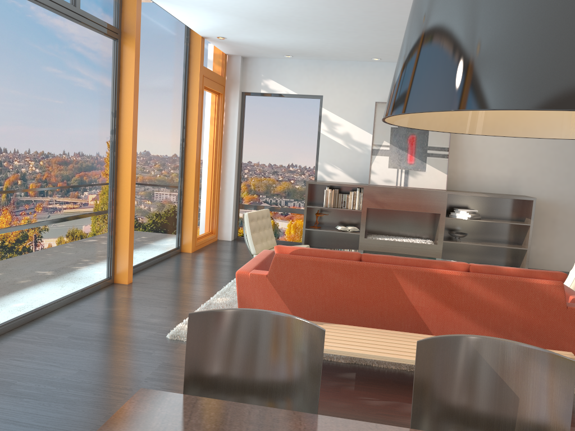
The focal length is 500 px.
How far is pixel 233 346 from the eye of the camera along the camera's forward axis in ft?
5.86

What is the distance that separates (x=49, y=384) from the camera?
313 cm

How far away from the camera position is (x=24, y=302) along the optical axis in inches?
164

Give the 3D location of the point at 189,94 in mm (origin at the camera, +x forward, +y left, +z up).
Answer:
(7207, 1418, 1697)

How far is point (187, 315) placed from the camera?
182 inches

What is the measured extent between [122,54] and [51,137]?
142 centimetres

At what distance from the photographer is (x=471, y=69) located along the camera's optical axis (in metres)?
0.68

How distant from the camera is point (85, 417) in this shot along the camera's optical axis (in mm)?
2784

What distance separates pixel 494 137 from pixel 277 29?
391 centimetres

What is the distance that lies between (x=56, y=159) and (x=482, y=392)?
4.00 metres

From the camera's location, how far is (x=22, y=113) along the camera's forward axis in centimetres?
395

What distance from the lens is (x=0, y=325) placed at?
388cm

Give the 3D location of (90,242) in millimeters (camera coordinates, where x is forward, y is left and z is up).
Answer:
(5070, 2004, -316)

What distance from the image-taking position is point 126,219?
17.9 ft

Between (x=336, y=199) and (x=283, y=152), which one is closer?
(x=336, y=199)

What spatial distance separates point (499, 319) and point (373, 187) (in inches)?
169

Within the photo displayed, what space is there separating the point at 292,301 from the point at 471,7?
3229mm

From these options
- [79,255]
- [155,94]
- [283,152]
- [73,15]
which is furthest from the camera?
[283,152]

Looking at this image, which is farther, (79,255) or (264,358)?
(79,255)

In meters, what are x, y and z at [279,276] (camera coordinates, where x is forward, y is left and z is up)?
(3.72, 0.06, -0.49)

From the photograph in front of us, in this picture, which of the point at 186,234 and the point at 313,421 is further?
the point at 186,234

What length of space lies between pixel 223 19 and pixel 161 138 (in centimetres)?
170

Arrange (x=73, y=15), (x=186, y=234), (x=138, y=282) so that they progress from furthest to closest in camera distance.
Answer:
(x=186, y=234) → (x=138, y=282) → (x=73, y=15)
